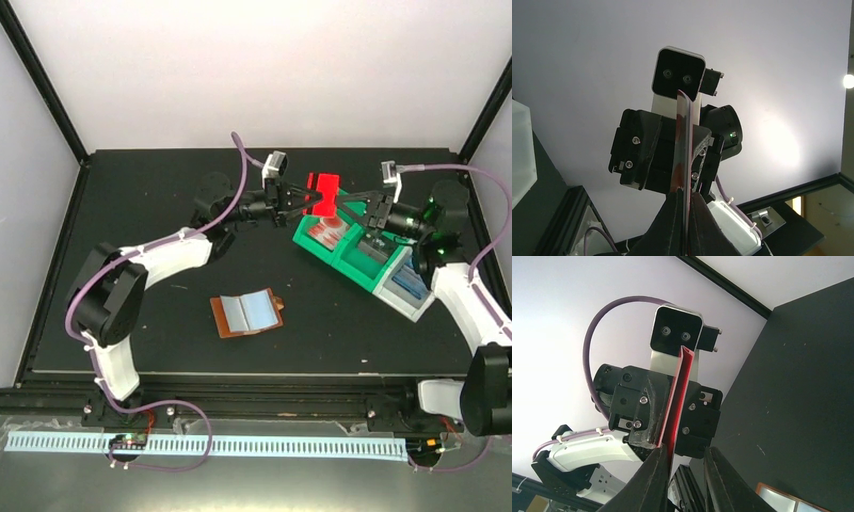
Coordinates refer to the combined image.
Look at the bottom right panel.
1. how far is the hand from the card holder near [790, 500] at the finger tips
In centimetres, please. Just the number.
37.5
